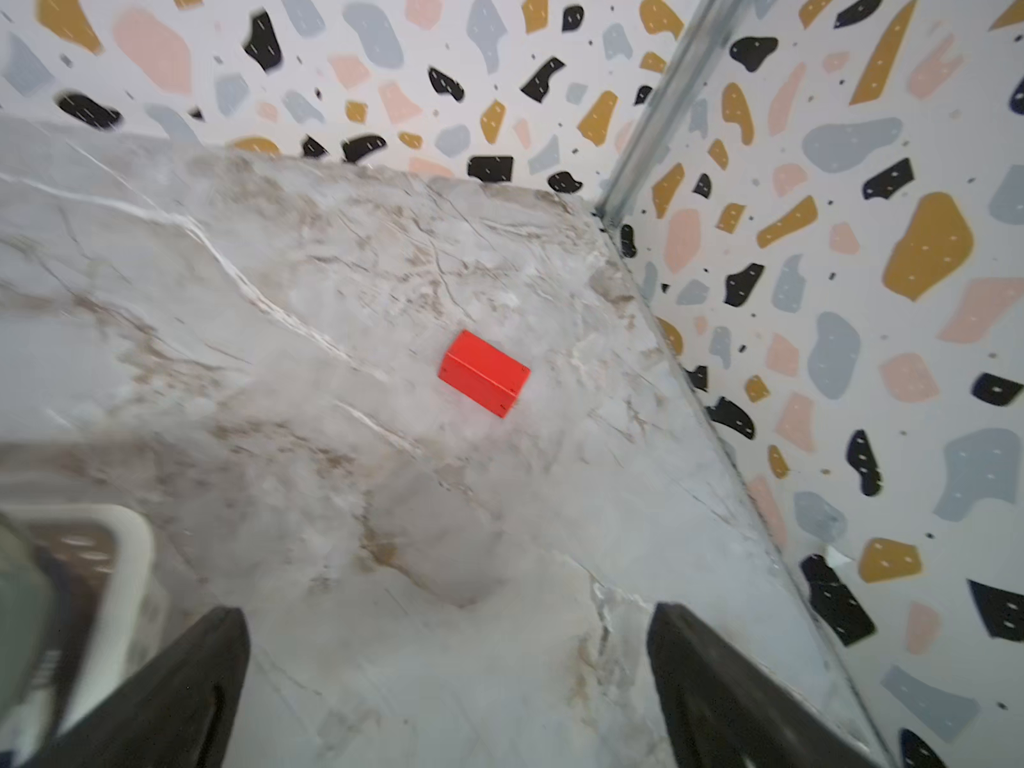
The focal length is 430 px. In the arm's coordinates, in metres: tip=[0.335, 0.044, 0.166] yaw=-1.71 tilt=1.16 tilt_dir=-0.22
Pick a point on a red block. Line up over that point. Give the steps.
Red block: at (475, 369)
Spot straight below the gripper: (396, 699)
Offset right in the image ≈ 0.037 m
Offset up in the image ≈ 0.176 m
Image right, in the arm's axes = (cos(yaw), sin(yaw)) = (cos(-1.71), sin(-1.71)) = (-0.139, -0.990)
Image up, in the arm's axes = (-sin(yaw), cos(yaw)) = (0.990, -0.139)
Move = offset right · image right + offset up · image up = 0.037 · (-0.139, -0.990) + 0.176 · (0.990, -0.139) = (0.169, -0.061) m
New position = tip + move = (0.335, 0.044) + (0.169, -0.061) = (0.504, -0.017) m
Length of the move = √(0.169² + (-0.061)²) = 0.180 m
Lined up before the move (within 0.02 m)? 0.180 ≥ 0.02, so no
